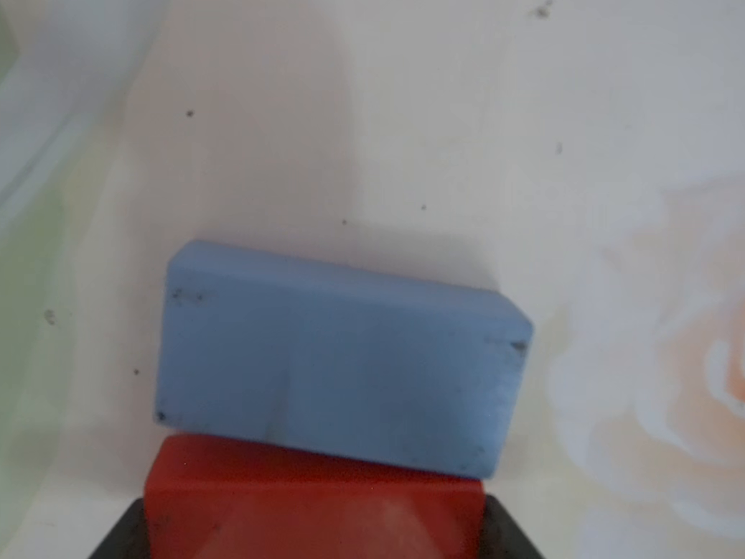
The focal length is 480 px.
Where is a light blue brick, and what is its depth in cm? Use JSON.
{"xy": [312, 356], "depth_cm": 8.0}
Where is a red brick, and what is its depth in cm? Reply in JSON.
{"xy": [288, 535], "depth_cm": 8.6}
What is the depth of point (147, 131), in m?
0.088
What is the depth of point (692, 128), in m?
0.087
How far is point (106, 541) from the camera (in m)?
0.082
